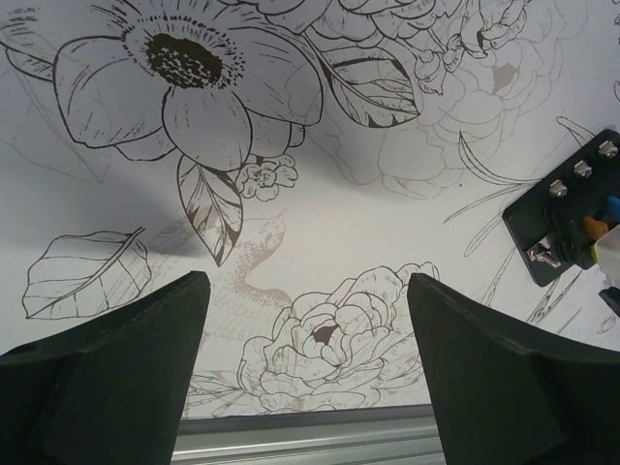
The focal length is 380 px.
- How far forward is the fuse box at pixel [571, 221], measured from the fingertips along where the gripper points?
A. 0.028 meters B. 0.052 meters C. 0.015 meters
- B
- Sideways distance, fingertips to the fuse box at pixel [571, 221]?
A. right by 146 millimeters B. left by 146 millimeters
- A
